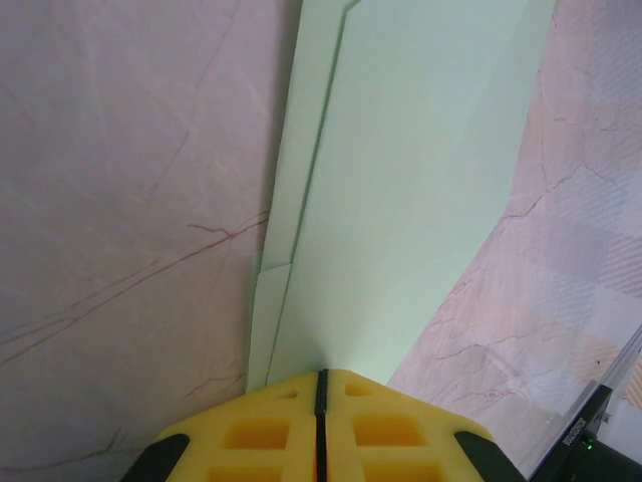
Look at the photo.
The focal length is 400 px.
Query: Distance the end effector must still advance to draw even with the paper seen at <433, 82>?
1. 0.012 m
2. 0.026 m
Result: 2. 0.026 m
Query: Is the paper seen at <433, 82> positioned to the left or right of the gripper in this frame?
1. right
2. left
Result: 1. right
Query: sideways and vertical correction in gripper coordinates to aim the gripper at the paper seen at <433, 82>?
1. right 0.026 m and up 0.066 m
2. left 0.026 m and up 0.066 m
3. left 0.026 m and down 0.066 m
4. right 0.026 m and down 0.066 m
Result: 1. right 0.026 m and up 0.066 m
